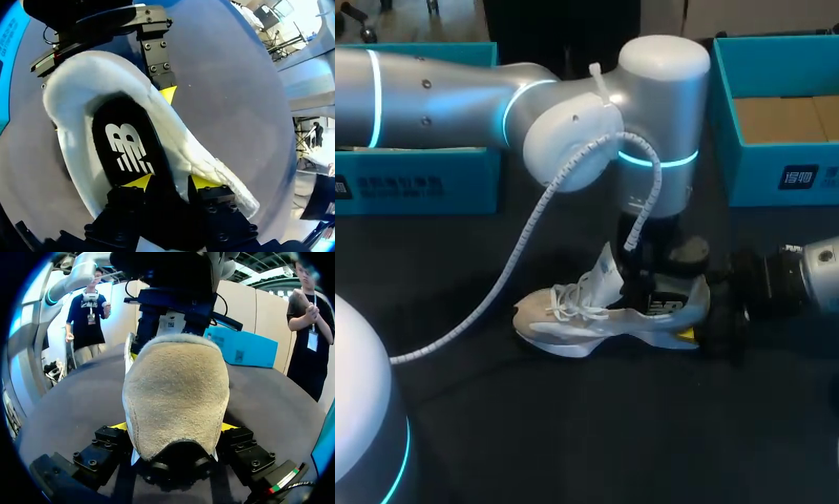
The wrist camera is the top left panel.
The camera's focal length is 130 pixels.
> From where this photo was taken, how far away is the point at (237,70)? Tell me briefly.
194 mm.
> If I'm looking through this camera, how far away is the point at (228,38)? Tell me briefly.
198 mm from the camera.
> Estimate the camera's range to the point at (246,77). Answer in a sentence.
It's about 199 mm away.
> Estimate depth: the point at (212,28). Answer in a sentence.
The camera is 191 mm from the point at (212,28).
> What depth would a depth sensor at the camera report for the point at (218,110)? Tell me briefly.
Close to 178 mm.
> i need the depth for the point at (252,30)
Tell me briefly.
Approximately 228 mm.
> Give the depth of the point at (244,110) relative to the camera. Tell me briefly.
Looks like 191 mm.
> How much is the distance from the point at (228,38) to the point at (244,110)? Tell me briefly.
Straight line: 157 mm.
